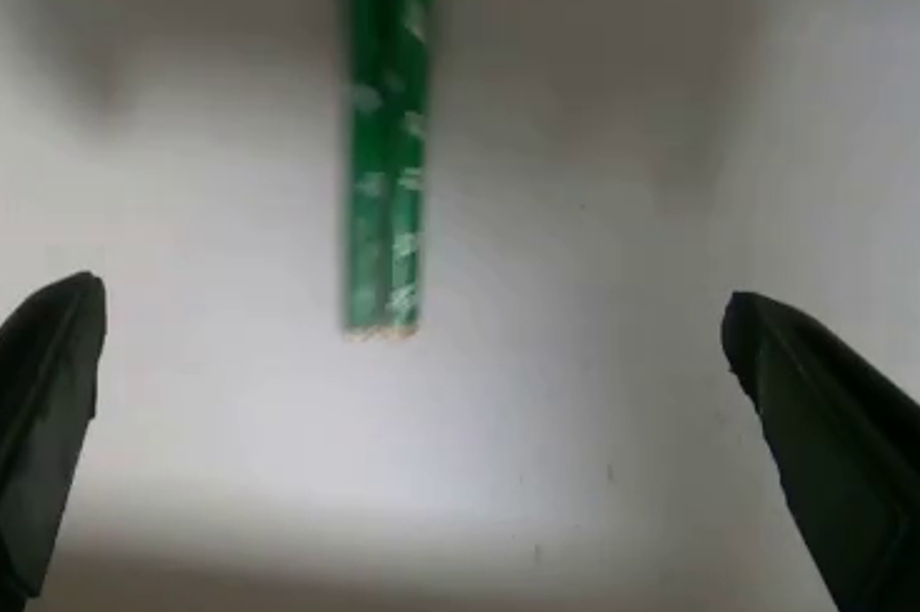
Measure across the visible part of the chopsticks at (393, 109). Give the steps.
Physical size ~ 1.3 cm
Endpoints: (352, 108), (425, 111)
Size in pixels = sqrt((425 - 352)**2 + (111 - 108)**2) = 73 px
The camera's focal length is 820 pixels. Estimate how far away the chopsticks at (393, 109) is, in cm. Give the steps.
Distance from the camera = focal length * physical size / size in pixels = 820 * 1.3 / 73 = 14.6 cm
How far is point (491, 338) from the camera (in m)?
0.17
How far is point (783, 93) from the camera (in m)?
0.14
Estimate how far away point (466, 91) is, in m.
0.14
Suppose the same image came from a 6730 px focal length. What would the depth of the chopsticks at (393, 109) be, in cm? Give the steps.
Distance from the camera = focal length * physical size / size in pixels = 6730 * 1.3 / 73 = 119.8 cm
